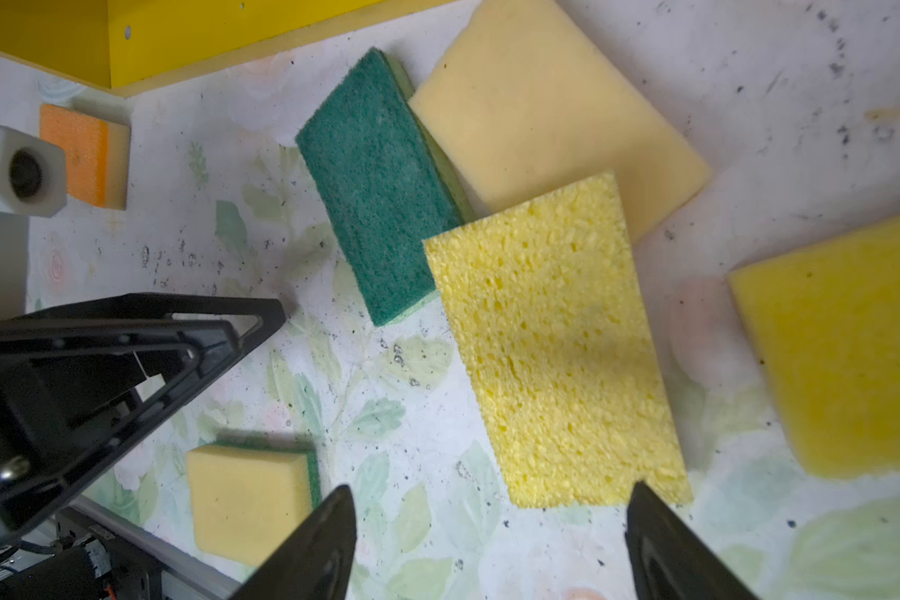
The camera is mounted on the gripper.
[request] How much length does the pale yellow sponge at x=534, y=271 have?
A: 219 millimeters
B: 118 millimeters
[reply] B: 118 millimeters
[request] Do you know how wide the pale yellow sponge at x=534, y=271 is?
A: 73 millimeters
B: 38 millimeters
[reply] A: 73 millimeters
[request] Checking: how far is the orange sponge at x=91, y=140 from my camera right now?
A: 654 millimeters
B: 441 millimeters
C: 297 millimeters
D: 972 millimeters
[reply] C: 297 millimeters
